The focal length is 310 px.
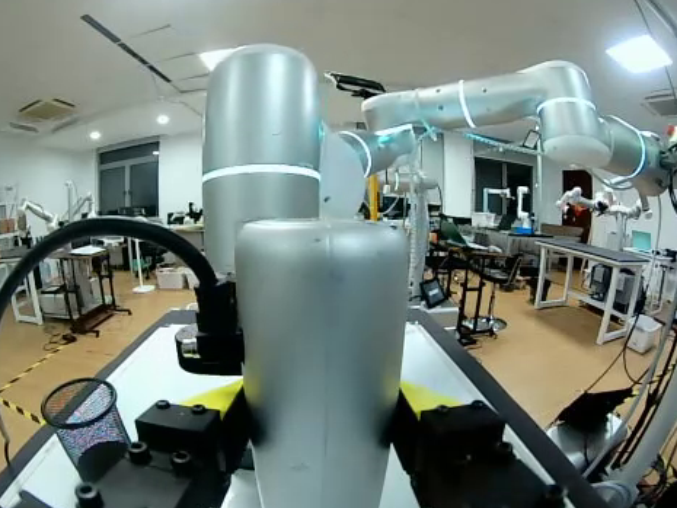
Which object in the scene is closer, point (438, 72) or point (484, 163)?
point (438, 72)

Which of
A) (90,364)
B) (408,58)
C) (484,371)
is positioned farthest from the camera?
(408,58)

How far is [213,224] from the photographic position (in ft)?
0.721

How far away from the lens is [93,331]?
2053 mm

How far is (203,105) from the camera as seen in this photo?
3.773m

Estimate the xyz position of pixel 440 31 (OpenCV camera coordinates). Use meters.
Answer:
(0.936, -2.023, 2.132)

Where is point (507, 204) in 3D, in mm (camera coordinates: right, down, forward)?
(3121, -953, 5043)

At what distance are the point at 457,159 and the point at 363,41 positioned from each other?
3.374m

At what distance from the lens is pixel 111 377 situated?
0.372m

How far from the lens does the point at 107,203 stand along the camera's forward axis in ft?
16.001

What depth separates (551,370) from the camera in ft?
5.466

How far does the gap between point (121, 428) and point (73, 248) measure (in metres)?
2.826

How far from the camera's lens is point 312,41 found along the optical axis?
2.467 m

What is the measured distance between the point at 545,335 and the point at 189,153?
580.8cm

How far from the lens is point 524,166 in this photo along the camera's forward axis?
526.8 centimetres

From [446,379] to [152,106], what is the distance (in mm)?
4769

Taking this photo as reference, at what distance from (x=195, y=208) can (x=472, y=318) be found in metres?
4.488

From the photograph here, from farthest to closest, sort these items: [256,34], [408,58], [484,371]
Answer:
[408,58] → [256,34] → [484,371]

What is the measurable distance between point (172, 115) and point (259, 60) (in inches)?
196.67

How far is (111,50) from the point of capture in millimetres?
1776

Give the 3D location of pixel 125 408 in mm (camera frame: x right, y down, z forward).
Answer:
(-292, 209, 310)

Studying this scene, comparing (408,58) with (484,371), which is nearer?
(484,371)

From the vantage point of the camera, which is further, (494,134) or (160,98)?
(494,134)
